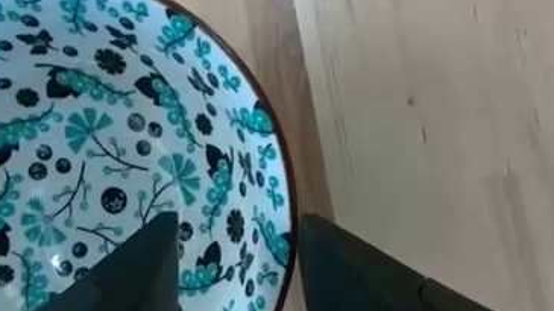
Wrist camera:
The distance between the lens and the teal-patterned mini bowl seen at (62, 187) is 16 centimetres.
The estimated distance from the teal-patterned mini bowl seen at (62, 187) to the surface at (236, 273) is 7 centimetres.
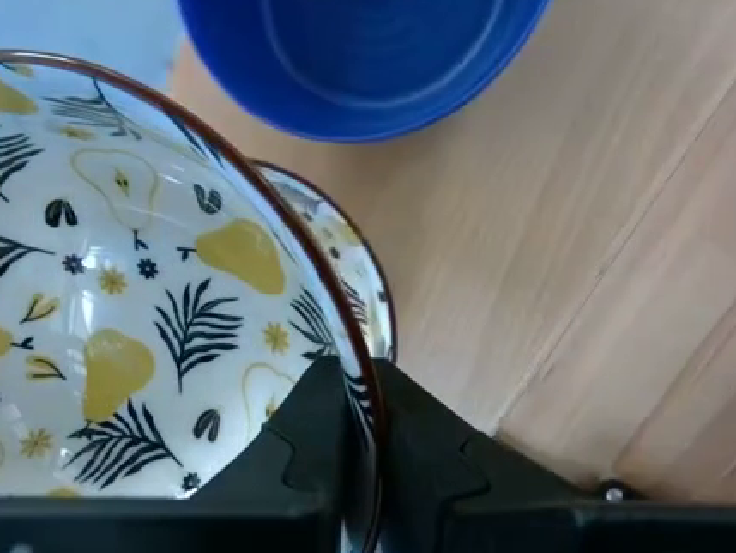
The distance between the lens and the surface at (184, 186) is 13 centimetres.
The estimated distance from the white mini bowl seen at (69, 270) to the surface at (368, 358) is 10 centimetres.
